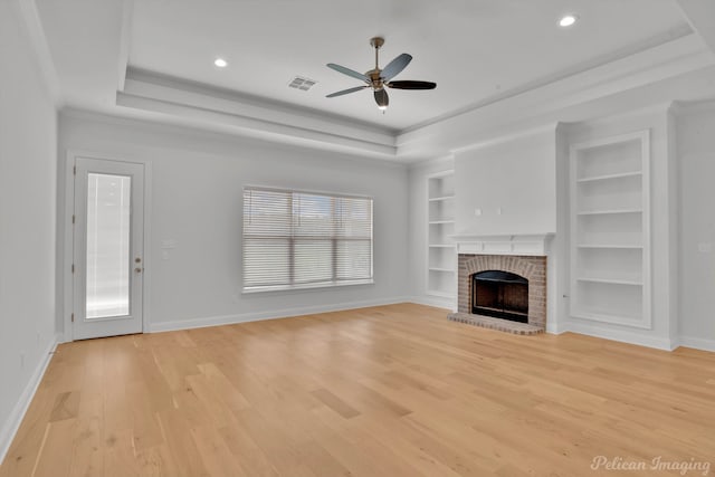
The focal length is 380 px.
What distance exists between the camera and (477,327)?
5.49 meters

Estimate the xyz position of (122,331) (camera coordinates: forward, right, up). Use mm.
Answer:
(4926, -3042, -1200)

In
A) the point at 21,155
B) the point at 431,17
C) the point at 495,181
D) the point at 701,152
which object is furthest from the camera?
the point at 495,181

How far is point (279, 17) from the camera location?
331 centimetres

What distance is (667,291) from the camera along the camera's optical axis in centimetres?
435

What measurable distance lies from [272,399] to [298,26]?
10.6 ft

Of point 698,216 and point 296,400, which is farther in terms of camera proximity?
point 698,216

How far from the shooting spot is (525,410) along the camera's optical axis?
276 cm

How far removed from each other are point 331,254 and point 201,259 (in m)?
2.21

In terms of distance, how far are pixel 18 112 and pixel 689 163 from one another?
6.48 meters

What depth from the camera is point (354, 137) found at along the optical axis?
6.32 metres

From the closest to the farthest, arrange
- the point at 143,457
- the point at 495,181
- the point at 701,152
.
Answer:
1. the point at 143,457
2. the point at 701,152
3. the point at 495,181

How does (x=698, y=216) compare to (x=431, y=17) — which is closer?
(x=431, y=17)

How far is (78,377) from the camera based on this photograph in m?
3.45

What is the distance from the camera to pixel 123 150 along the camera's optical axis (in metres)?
4.99

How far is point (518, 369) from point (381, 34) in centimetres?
346

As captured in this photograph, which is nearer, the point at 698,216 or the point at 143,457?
the point at 143,457

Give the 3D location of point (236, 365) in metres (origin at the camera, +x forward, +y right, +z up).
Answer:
(3.78, -1.20, -1.26)

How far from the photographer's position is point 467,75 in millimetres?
4465

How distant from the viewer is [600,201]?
5059 millimetres

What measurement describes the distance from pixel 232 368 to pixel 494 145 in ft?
15.7

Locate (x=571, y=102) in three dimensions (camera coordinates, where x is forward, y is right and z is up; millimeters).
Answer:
(4457, 2504, 1595)

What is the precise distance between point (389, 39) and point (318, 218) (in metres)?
3.52
